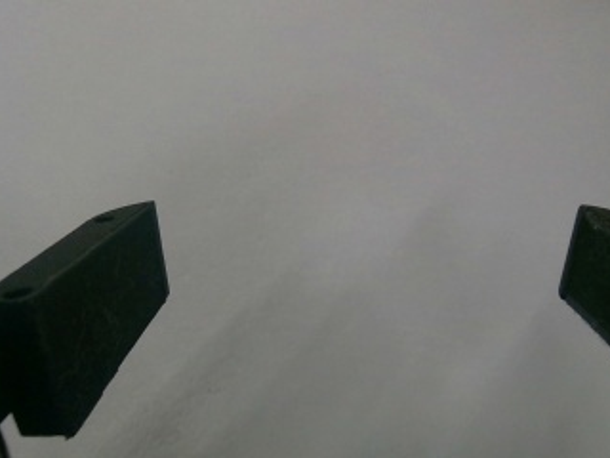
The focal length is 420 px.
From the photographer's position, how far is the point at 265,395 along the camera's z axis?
126 millimetres

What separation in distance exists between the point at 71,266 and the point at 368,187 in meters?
0.115

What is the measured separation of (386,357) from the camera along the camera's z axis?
0.130 meters

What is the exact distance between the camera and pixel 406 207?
156mm

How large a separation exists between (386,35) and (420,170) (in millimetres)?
78

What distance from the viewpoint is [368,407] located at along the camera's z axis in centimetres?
12.4

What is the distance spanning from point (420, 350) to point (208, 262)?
0.254ft

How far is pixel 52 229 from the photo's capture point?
153 mm

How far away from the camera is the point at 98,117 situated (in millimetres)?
176

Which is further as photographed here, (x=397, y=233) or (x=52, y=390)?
(x=397, y=233)

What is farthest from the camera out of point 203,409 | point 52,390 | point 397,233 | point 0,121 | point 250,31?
point 250,31

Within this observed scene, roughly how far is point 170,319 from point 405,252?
83 millimetres

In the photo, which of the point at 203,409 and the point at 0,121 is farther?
the point at 0,121

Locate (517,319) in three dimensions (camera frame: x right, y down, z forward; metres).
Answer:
(0.072, 0.031, 0.135)

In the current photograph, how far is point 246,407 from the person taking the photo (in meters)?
0.125

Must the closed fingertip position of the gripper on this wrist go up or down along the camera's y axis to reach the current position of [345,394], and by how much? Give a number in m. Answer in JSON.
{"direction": "down", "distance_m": 0.048}

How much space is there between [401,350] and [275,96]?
0.117 meters

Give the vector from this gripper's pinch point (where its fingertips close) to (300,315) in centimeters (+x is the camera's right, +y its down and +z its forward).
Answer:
(-2.0, 2.7, 2.7)

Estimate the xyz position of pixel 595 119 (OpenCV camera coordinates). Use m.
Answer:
(0.130, -0.049, 0.175)

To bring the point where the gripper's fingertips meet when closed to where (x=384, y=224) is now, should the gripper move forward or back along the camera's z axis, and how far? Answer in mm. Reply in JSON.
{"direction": "forward", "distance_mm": 42}

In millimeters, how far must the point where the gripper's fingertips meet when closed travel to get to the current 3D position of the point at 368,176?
57

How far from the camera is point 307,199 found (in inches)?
6.22

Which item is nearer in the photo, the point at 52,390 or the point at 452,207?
the point at 52,390

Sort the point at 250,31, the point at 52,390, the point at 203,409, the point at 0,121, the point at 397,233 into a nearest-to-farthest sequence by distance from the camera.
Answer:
the point at 52,390 < the point at 203,409 < the point at 397,233 < the point at 0,121 < the point at 250,31

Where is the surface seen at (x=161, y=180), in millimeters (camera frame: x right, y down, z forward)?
(-54, -18, 162)

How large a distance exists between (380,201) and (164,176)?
83mm

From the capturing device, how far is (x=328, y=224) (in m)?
0.153
